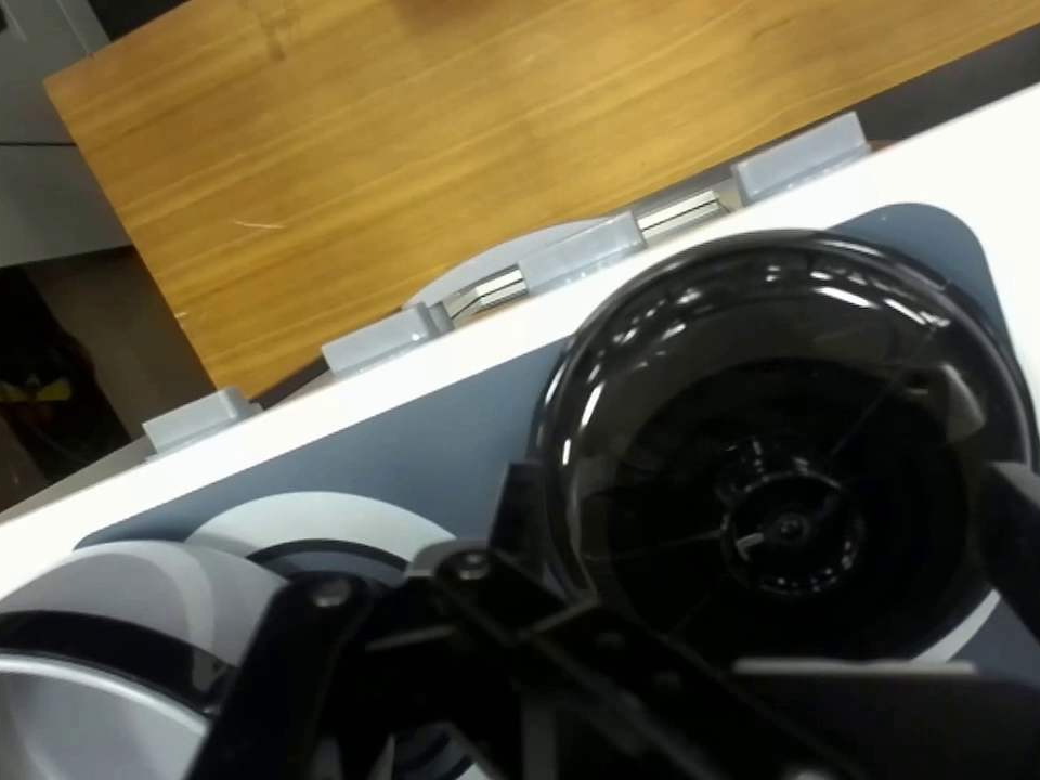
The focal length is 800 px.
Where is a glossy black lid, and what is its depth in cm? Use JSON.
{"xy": [782, 407], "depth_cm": 17.8}
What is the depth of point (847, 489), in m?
0.183
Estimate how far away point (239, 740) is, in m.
0.083
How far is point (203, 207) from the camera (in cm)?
69.4
